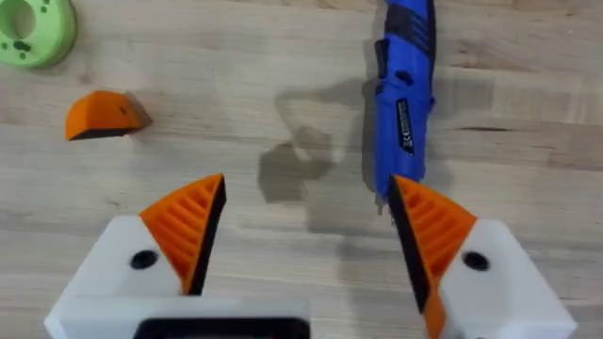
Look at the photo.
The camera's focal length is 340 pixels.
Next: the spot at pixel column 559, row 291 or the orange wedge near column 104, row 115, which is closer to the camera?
orange wedge near column 104, row 115
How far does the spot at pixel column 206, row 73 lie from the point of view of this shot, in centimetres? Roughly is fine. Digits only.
35
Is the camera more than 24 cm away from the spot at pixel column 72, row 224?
yep
